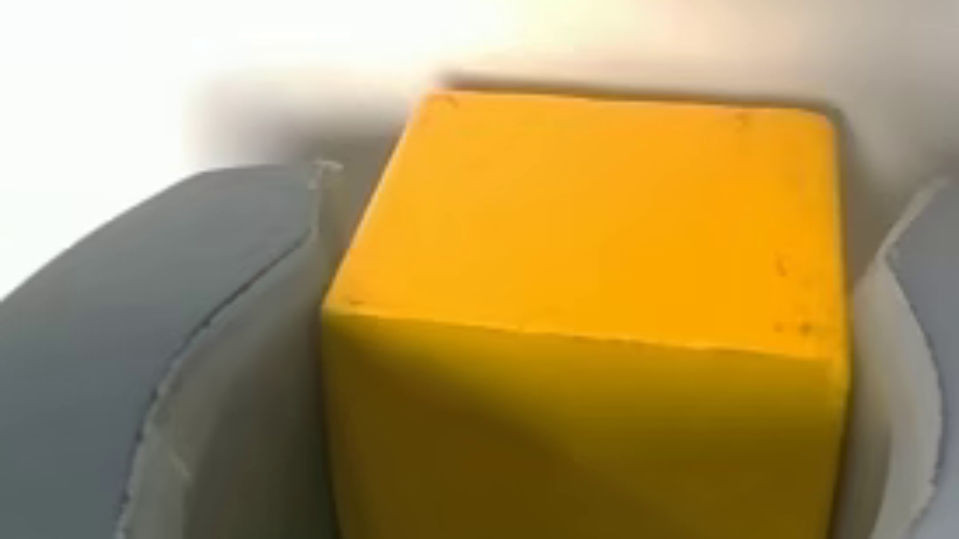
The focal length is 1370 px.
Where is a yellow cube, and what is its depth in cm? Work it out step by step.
Location: (586, 386)
Edge pixels: (323, 390), (848, 390)
Span in the image = 848 - 323 = 525 px
True span: about 4.0 cm
Depth = focal length * true span / span in the image = 1370 * 4.0 / 525 = 10.4 cm
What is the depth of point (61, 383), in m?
0.093
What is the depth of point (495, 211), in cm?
11.7
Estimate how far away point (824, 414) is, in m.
0.099
